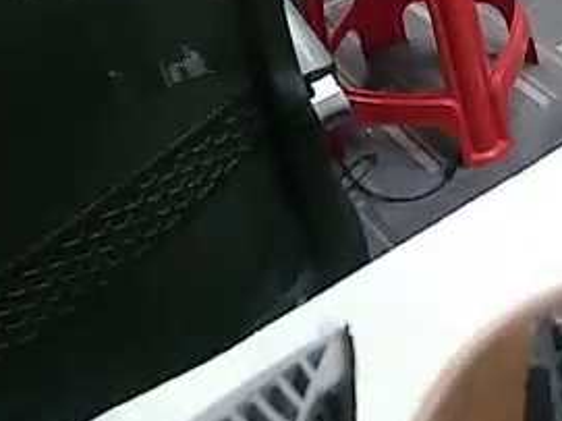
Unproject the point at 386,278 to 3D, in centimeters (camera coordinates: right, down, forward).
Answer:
(5.3, 3.4, 46.7)

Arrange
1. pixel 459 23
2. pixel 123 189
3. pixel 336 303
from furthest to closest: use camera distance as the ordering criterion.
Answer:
1. pixel 459 23
2. pixel 123 189
3. pixel 336 303

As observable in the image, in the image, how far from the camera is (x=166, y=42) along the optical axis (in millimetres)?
616

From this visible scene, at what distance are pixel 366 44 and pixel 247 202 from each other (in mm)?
893

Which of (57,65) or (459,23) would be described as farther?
(459,23)

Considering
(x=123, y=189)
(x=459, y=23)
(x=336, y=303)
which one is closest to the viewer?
(x=336, y=303)

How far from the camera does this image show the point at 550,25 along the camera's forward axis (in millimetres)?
1604

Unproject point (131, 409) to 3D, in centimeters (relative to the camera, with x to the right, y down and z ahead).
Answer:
(-6.9, 9.3, 45.7)

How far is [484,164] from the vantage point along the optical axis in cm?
140.8

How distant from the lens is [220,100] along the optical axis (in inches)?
27.73

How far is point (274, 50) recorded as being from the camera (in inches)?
27.08

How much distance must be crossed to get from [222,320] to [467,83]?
2.180 ft

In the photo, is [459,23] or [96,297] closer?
[96,297]

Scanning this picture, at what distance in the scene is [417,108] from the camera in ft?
4.572

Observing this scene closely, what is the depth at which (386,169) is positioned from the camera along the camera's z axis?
4.761 feet

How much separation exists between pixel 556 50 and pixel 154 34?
1.112 meters

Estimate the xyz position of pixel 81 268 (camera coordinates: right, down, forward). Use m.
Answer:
(-0.143, 0.042, 0.711)

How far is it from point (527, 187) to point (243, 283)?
0.383 metres

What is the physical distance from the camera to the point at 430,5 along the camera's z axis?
129.4 cm

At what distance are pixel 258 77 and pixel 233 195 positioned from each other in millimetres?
107

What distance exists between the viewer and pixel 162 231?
29.10 inches

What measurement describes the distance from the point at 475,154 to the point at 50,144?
893mm

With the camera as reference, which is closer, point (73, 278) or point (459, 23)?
point (73, 278)
